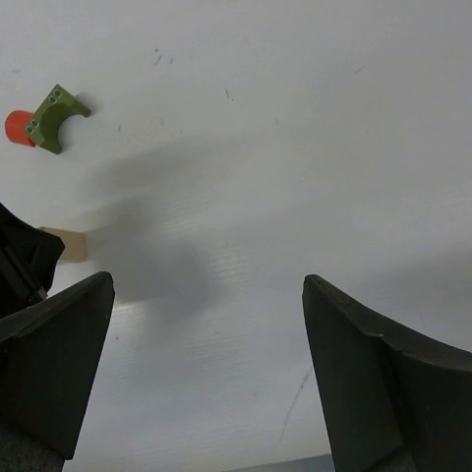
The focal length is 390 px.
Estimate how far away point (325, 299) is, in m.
0.117
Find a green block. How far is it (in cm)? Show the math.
Pixel: (60, 105)
Opposite edges: (37, 145), (74, 98)
Apparent size = sqrt((74 - 37)^2 + (145 - 98)^2) = 60 px
Physical size ≈ 6.0 cm
Depth = focal length * physical size / apparent size = 390 * 6.0 / 60 = 39.0 cm
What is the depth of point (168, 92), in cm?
38.9
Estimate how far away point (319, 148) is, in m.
0.351
